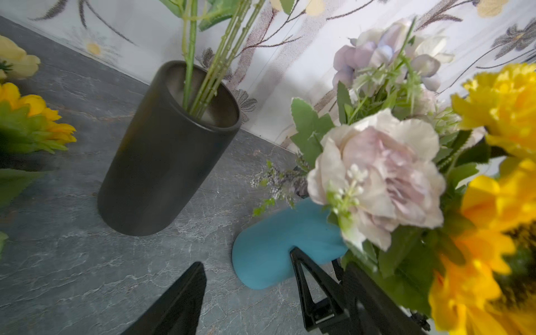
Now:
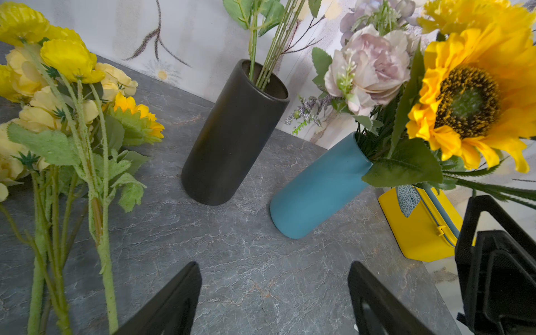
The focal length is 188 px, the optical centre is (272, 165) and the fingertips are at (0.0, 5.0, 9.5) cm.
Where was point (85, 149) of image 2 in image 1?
out of view
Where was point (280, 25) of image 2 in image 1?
[233, 19]
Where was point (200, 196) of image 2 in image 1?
[121, 226]
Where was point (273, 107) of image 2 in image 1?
[211, 138]
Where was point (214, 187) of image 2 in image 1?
[142, 216]
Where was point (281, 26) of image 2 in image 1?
[234, 21]
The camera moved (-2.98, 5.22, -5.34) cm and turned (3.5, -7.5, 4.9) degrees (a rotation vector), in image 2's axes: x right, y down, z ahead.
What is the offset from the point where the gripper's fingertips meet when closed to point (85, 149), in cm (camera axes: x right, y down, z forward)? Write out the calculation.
In image 1: out of view, so can't triangulate
Estimated depth ≈ 20.2 cm
Right of the camera ≈ -20.2 cm
Down from the camera ≈ -1.6 cm
From the fingertips = (right, down, depth) − fingertips = (-20.2, -1.6, 20.2) − (0.0, 5.0, 9.5) = (-20.2, -6.6, 10.7) cm
Between the fingers? no
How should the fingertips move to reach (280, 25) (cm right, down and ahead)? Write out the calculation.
In image 1: (233, 19)
Lens distortion: small
Corrected for the turn = (233, 19) rotated by (-3.5, 7.5, -4.9) degrees = (248, 42)
Parallax in x = 248 − 280 = -32 px
Pixels from centre = 248 − 272 = -24 px
Depth = (focal length × move right − pixels from centre × move ahead) / parallax = (188 × (-2.98) − (-24) × (-5.34)) / (-32) = (-560.24 − 128.16) / (-32) = -688.4 / (-32) = 21.5 cm
Right of the camera ≈ 0.9 cm
Down from the camera ≈ -15.1 cm
From the fingertips = (right, down, depth) − fingertips = (0.9, -15.1, 21.5) − (0.0, 5.0, 9.5) = (0.9, -20.1, 12.0) cm
Between the fingers? no
